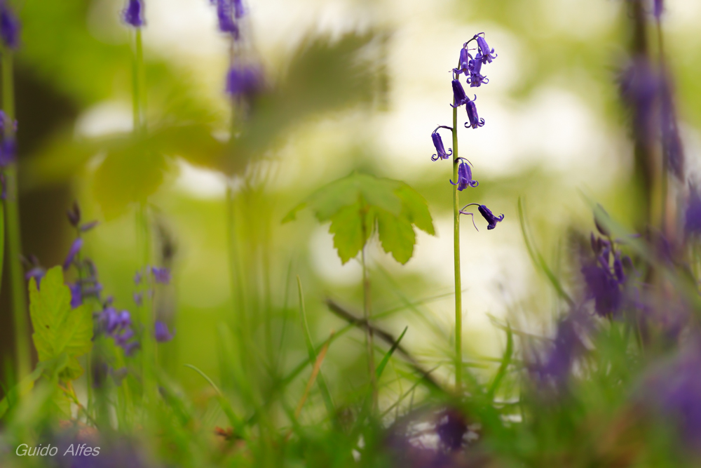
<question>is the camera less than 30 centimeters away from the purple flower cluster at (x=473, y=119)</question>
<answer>no</answer>
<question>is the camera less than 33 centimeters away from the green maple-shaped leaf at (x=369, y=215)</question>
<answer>no</answer>
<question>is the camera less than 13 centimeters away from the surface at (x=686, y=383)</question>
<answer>no</answer>
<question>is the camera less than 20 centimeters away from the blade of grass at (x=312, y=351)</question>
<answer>no</answer>
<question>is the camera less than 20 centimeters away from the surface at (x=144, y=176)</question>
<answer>no</answer>
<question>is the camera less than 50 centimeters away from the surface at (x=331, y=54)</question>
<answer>yes</answer>
